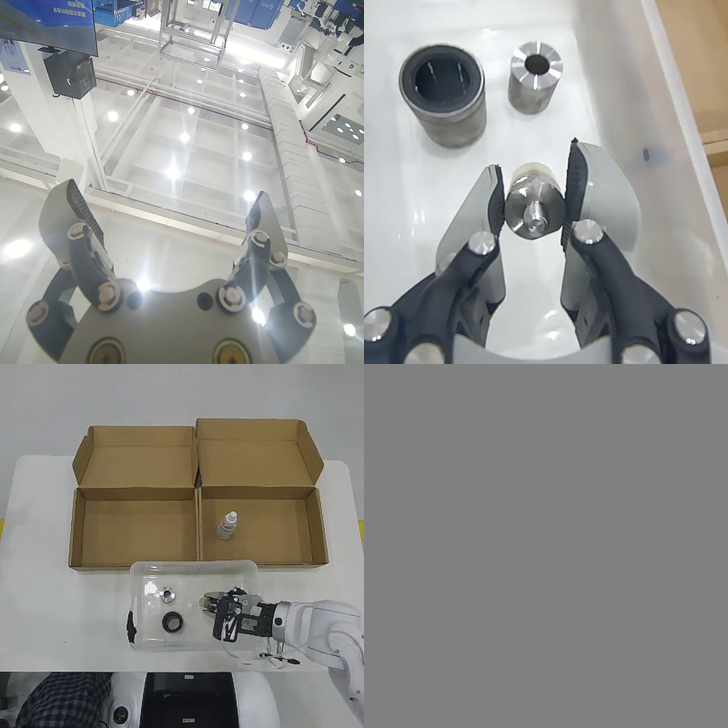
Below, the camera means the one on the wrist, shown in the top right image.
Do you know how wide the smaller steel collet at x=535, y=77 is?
about 3.5 centimeters
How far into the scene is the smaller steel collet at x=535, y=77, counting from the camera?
about 20.7 centimeters
